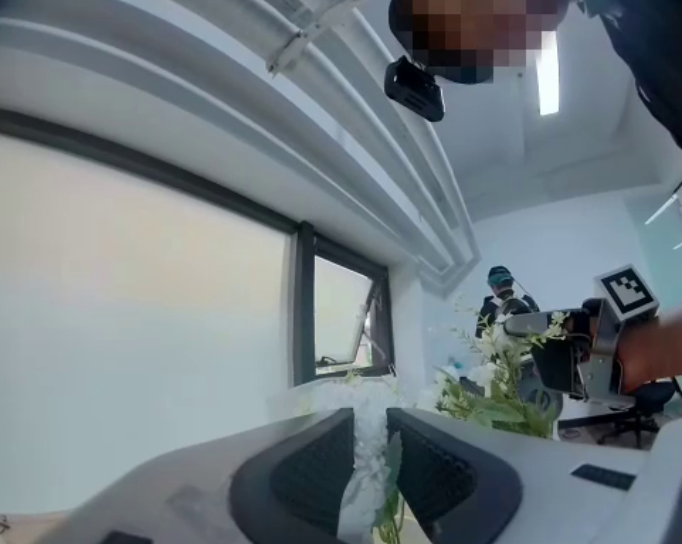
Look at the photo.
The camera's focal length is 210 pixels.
**Question:** Hey, which is nearer the camera, pixel (433, 258) or the white blooms at (369, 439)?
**Answer:** the white blooms at (369, 439)

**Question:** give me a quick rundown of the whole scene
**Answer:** A gripper is holding white flowers in a pale room with a large frosted window and ridged white ceiling beams or pipes. Someone with a pixelated face leans in from the top, and a second gripper device is off to the right near more flowers and leaves. Another person in a cap is further back.

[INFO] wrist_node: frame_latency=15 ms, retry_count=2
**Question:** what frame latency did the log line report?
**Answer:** 15 ms

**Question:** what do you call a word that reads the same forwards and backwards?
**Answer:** It's called a palindrome.

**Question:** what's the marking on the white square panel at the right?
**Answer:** black and white fiducial-style pattern

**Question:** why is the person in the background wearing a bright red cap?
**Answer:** The cap on the person in the background is actually dark with teal, not bright red.

